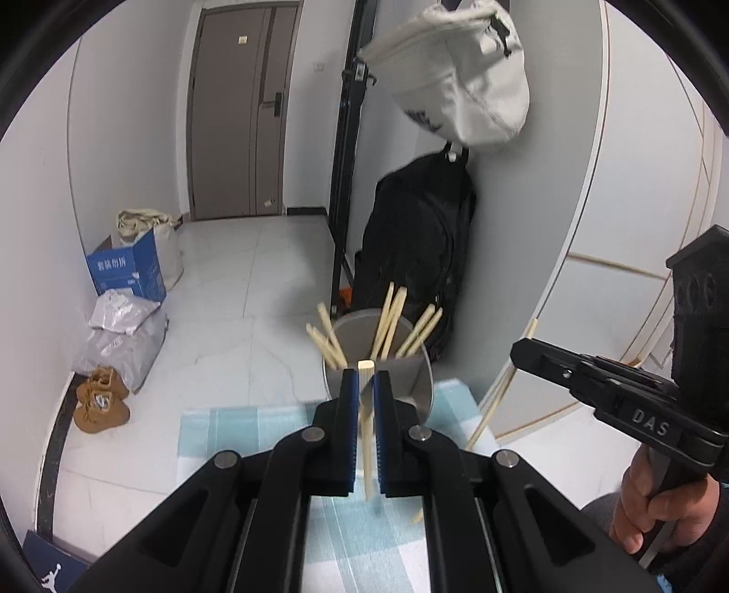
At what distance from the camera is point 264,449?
32.2 cm

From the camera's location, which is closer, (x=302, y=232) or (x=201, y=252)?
(x=201, y=252)

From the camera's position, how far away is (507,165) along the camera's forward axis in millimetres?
356

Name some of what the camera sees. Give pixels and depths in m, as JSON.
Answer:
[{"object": "curved white cabinet", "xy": [592, 274], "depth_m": 0.347}, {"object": "grey utensil holder", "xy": [416, 378], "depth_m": 0.307}, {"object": "white bag", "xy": [460, 78], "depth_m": 0.253}, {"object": "teal checked cloth", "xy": [236, 428], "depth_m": 0.338}, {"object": "black backpack", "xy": [414, 238], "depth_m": 0.431}, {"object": "blue box", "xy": [126, 268], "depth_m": 0.852}]

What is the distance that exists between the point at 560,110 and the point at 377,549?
0.587 metres

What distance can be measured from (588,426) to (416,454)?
4.228 feet

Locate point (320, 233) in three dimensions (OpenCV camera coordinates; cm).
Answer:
(-32.5, -58.5, 203.4)

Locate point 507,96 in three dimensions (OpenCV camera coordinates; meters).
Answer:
(0.191, -0.286, 0.254)

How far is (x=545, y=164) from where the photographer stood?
28.6 centimetres

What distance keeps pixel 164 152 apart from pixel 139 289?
4.256 ft

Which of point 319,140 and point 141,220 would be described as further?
point 319,140

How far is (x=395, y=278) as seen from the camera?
0.480 m

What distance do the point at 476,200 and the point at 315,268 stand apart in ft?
4.053

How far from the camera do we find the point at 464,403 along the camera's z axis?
16.53 inches

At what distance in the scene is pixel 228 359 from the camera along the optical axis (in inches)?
38.04

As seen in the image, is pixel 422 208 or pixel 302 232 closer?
pixel 422 208

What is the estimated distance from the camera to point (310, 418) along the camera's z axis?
1.227 feet

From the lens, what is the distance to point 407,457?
0.073m
